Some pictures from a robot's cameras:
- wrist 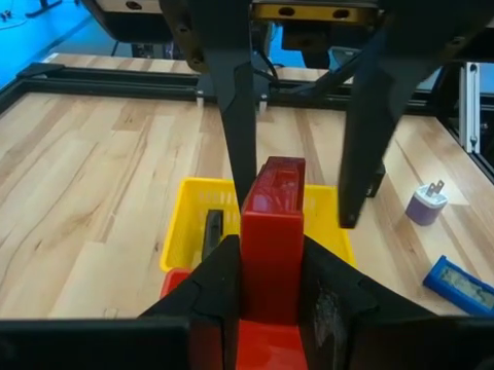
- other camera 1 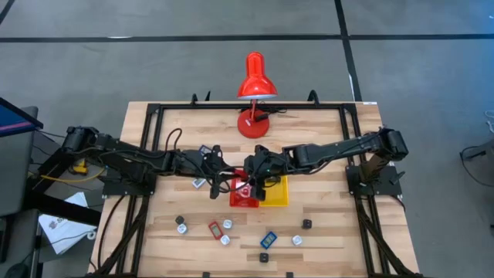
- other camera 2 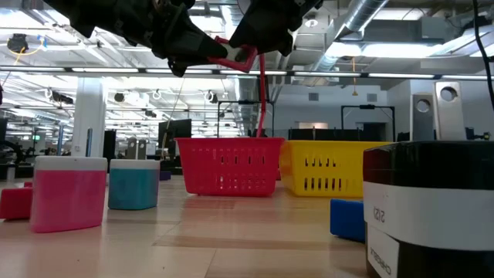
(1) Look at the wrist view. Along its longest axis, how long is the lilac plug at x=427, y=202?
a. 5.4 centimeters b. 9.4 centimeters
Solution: a
